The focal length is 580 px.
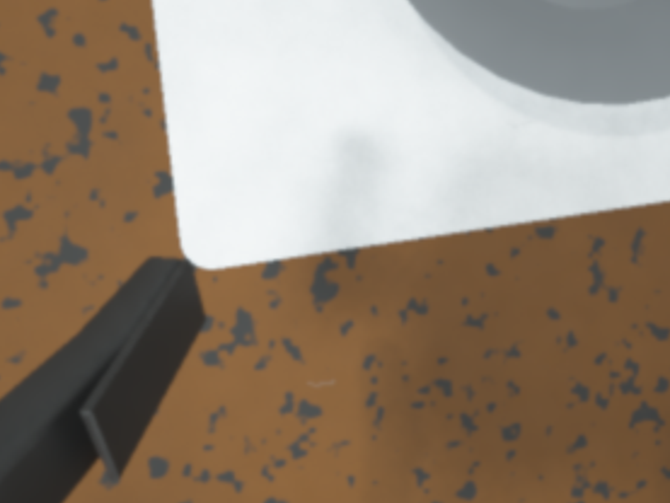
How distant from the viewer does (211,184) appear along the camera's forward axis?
180mm

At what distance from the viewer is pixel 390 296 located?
18.3cm

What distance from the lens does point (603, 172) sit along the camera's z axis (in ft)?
0.572

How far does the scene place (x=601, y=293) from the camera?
0.180 meters

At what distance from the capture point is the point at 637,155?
173mm
